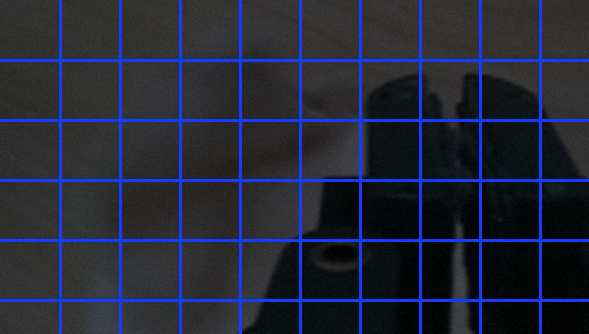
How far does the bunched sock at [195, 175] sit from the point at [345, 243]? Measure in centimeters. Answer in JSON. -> {"answer_cm": 16.3}
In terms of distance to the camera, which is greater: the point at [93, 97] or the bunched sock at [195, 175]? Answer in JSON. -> {"answer": "point at [93, 97]"}
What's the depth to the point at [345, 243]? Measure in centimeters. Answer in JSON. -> {"answer_cm": 7.5}
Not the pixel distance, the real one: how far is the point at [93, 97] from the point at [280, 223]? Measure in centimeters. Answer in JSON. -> {"answer_cm": 10.4}
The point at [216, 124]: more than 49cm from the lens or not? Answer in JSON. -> {"answer": false}
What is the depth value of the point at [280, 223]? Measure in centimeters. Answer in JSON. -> {"answer_cm": 20.9}
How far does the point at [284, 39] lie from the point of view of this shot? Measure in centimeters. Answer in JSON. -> {"answer_cm": 25.2}
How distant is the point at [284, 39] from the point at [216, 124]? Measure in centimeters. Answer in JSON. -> {"answer_cm": 3.8}
